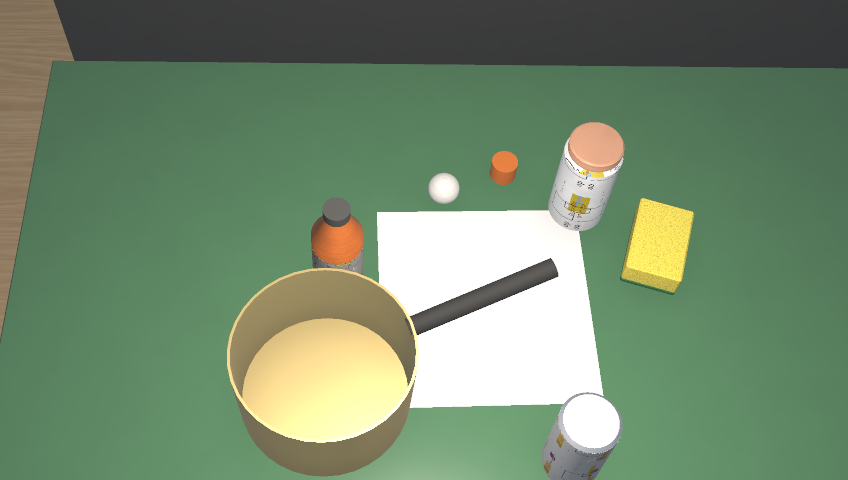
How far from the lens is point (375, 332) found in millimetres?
1226

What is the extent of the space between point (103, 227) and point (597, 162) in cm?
60.5

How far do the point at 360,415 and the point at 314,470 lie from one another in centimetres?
8.6

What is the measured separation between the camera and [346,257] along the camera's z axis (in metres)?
1.153

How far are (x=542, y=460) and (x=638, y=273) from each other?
0.264m

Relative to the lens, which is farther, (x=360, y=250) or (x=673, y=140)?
(x=673, y=140)

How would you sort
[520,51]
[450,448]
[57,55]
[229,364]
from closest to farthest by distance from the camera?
[229,364] → [450,448] → [520,51] → [57,55]

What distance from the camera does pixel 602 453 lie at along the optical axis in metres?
1.052

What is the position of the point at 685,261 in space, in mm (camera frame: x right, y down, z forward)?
(328, 27, 1309)

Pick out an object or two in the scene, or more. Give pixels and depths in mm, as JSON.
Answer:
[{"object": "cap", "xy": [503, 167], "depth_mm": 1332}, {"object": "bottle", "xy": [337, 238], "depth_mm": 1134}]

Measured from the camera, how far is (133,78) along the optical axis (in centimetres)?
140.7

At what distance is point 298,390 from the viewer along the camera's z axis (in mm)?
1185

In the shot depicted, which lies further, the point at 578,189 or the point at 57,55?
the point at 57,55

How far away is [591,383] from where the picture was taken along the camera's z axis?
121.5 cm

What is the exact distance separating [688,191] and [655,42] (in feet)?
1.049

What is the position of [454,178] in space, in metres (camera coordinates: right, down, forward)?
(0.038, -0.077, 1.311)

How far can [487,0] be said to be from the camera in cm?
149.0

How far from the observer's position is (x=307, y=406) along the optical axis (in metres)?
1.176
